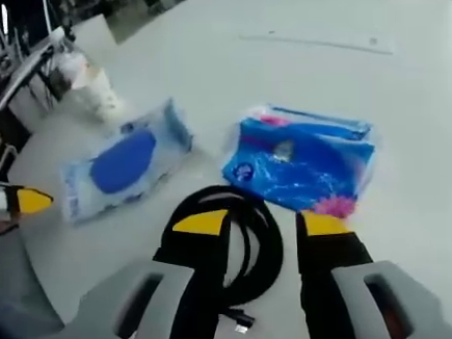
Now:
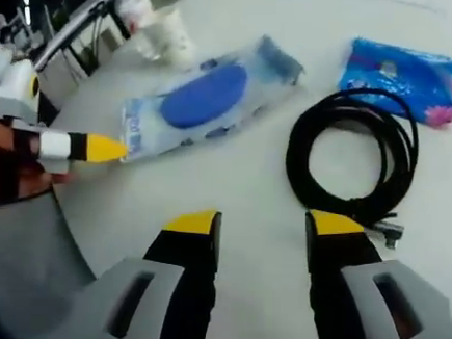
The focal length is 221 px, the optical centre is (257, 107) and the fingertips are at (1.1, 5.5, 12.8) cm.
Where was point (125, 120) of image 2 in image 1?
[64, 184]
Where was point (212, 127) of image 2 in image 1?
[127, 194]
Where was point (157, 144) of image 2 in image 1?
[89, 207]
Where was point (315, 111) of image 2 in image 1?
[191, 201]
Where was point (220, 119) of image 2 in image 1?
[133, 186]
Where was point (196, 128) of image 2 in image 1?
[116, 194]
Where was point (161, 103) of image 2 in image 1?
[91, 168]
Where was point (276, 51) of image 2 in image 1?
[175, 118]
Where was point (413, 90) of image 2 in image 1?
[306, 178]
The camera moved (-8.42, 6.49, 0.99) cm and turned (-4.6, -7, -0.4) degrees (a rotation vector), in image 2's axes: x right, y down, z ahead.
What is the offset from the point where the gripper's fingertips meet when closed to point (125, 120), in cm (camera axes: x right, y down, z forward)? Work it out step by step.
Match in image 1: (64, 184)
Lens distortion: too large to triangulate
Estimated depth ≈ 23.3 cm
Right of the camera ≈ -16.1 cm
Down from the camera ≈ 1.6 cm
From the fingertips = (right, down, depth) − fingertips = (-16.1, 1.6, 23.3) − (1.1, 5.5, 12.8) = (-17.2, -3.9, 10.5) cm
If I closed now, would that point be between the fingertips? no
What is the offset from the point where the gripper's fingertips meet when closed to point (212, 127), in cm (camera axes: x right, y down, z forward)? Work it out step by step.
Match in image 1: (127, 194)
Lens distortion: too large to triangulate
Estimated depth ≈ 21.1 cm
Right of the camera = (x − centre x) × depth / focal length = (212 − 257) × 21.1 / 221 = -4.3 cm
Down from the camera = (y − centre y) × depth / focal length = (127 − 107) × 21.1 / 221 = 1.9 cm
From the fingertips = (right, down, depth) − fingertips = (-4.3, 1.9, 21.1) − (1.1, 5.5, 12.8) = (-5.4, -3.6, 8.3) cm
If I closed now, would that point be between the fingertips? no
